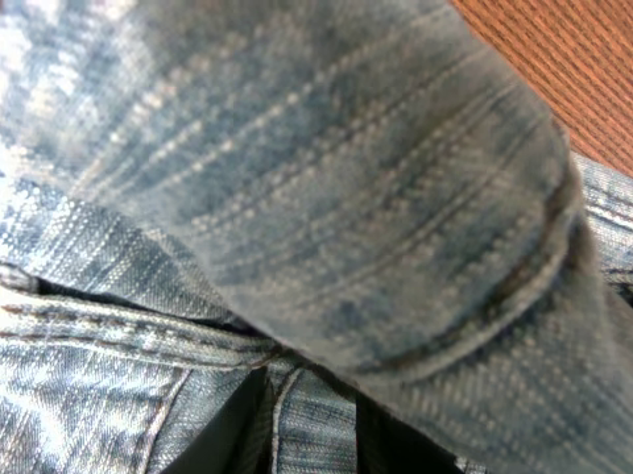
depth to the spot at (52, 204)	8.3cm.
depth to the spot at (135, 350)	9.4cm.
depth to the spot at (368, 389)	8.2cm.
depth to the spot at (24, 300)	8.7cm.
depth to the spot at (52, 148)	7.9cm.
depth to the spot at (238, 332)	9.9cm.
